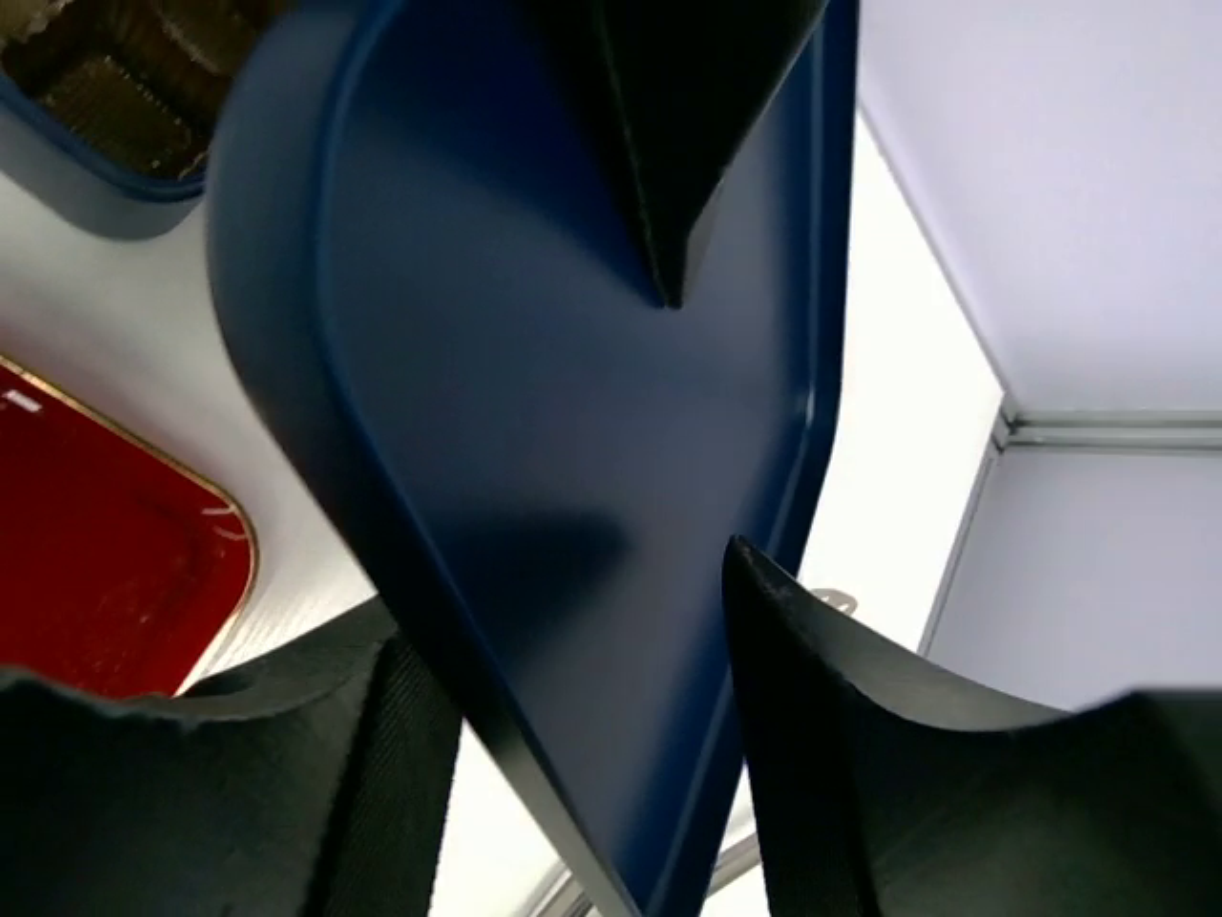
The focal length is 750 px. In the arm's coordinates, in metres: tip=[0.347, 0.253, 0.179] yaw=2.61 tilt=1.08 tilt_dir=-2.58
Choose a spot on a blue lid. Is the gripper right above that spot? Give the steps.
Blue lid: pixel (541, 447)
Spot straight below the gripper: (599, 547)
Gap right in the picture ≈ -0.041 m
Gap up in the picture ≈ 0.018 m
Picture right, in the arm's axes = (cos(yaw), sin(yaw)) = (cos(2.61), sin(2.61)) = (-0.862, 0.507)
Picture up, in the arm's axes = (-sin(yaw), cos(yaw)) = (-0.507, -0.862)
Move = gap right * picture right + gap up * picture up = -0.041 * (-0.862, 0.507) + 0.018 * (-0.507, -0.862) = (0.026, -0.036) m
Goal = tip + move = (0.347, 0.253) + (0.026, -0.036) = (0.373, 0.217) m
Distance to move = sqrt(0.026^2 + (-0.036)^2) = 0.044 m
Lined up (within 0.02 m)? 0.044 >= 0.02, so no
